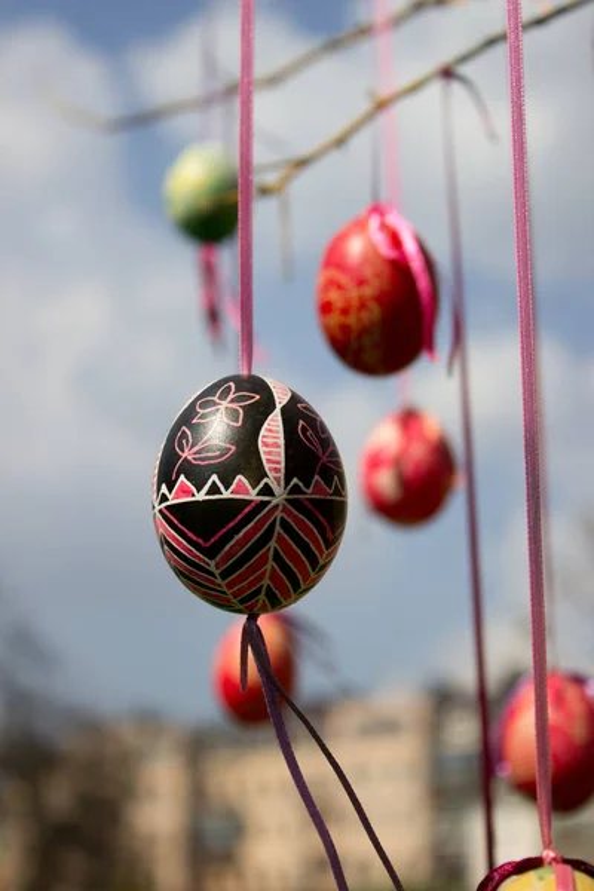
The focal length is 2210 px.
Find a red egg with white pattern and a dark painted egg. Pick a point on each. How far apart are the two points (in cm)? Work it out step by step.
Red egg with white pattern: pixel (407, 468), depth ≈ 99.2 cm
Dark painted egg: pixel (248, 496), depth ≈ 60.9 cm
Offset across the image ≈ 6.3 cm
Depth offset = 99.2 − 60.9 = 38.3 cm
Straight-line distance = √(offset across the image² + depth offset²) = √(6.3² + 38.3²) = 38.8 cm
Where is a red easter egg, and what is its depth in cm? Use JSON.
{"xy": [370, 300], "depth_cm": 80.0}
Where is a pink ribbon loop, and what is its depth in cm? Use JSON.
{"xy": [410, 259], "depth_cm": 80.6}
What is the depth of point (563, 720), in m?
0.870
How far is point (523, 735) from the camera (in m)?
0.900
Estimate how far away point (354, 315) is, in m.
0.801
